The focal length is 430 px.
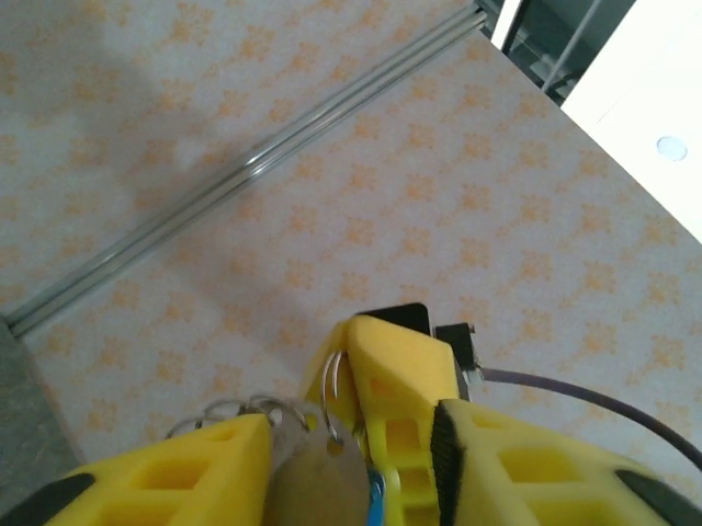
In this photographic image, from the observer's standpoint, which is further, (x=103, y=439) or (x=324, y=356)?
(x=103, y=439)

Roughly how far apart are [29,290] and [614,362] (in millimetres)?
891

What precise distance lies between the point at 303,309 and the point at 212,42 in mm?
389

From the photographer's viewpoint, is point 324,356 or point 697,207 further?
point 697,207

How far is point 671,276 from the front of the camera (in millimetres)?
653

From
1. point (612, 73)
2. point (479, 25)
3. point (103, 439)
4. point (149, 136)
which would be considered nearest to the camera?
point (149, 136)

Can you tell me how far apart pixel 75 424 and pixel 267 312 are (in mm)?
340

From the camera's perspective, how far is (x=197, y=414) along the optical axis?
653mm

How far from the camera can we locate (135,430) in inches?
25.72

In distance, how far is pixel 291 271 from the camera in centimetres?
69.8

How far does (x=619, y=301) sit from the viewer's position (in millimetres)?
652

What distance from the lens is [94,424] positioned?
2.160ft

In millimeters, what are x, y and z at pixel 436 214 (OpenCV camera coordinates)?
(148, -82, 706)

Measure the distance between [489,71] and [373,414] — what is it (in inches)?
31.04

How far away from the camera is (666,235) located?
0.666 m

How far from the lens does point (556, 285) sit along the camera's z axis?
66.6 centimetres

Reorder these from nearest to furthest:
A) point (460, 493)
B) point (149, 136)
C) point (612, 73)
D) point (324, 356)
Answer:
1. point (460, 493)
2. point (324, 356)
3. point (149, 136)
4. point (612, 73)

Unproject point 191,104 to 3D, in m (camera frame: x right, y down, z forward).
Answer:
(-0.200, -0.206, 0.555)

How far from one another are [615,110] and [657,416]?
1.955m

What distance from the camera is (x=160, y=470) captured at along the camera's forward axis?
71mm

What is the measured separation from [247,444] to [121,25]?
47.5cm

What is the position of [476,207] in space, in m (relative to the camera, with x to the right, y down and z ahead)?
(0.214, -0.092, 0.704)
